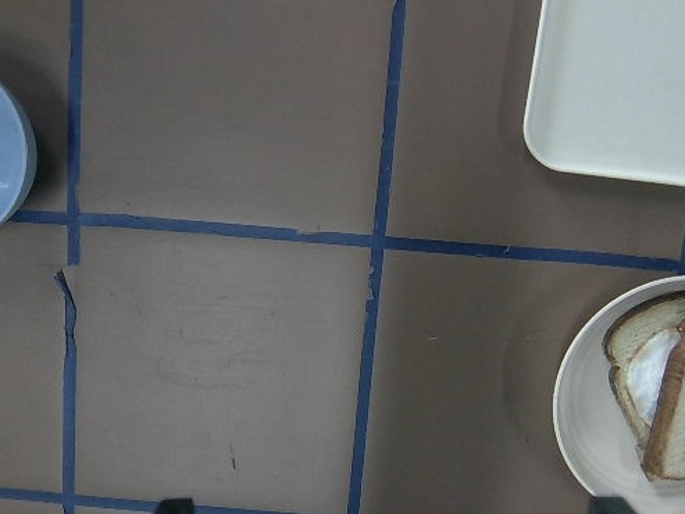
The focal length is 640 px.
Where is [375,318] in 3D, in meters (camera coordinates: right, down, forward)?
(0.027, 0.050, 0.515)

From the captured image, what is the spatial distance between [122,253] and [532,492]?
39.0 centimetres

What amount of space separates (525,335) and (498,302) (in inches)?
1.41

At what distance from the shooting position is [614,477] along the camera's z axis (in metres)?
0.52

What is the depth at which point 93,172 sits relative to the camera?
19.90 inches

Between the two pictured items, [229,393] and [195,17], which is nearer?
[195,17]

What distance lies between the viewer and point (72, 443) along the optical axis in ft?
1.75

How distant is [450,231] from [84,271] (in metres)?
0.29

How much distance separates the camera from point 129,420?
1.738ft

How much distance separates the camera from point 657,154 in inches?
19.41

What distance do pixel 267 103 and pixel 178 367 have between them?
0.22 meters

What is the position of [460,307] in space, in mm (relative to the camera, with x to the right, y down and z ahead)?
(94, 41, 513)

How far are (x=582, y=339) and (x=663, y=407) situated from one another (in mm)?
74

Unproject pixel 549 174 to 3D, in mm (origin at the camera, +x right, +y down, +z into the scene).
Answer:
(159, -64, 499)

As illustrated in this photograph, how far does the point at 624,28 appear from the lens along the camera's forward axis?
19.03 inches

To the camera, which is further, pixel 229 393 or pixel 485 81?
pixel 229 393

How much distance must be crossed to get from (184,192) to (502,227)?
0.25 m

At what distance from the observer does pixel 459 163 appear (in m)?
0.50

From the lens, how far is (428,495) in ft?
1.75

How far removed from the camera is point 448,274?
0.51 m
